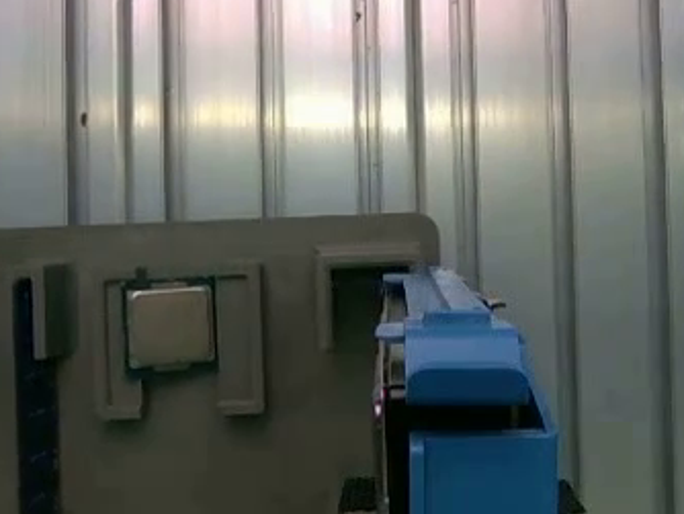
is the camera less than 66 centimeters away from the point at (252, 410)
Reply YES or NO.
YES.
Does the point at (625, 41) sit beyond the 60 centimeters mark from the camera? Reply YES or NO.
NO.
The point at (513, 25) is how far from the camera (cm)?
33.2 centimeters.
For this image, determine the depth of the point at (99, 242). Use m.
0.332 meters.
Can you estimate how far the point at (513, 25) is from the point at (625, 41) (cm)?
4.8 centimeters.
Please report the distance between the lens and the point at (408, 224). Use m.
0.330 meters.
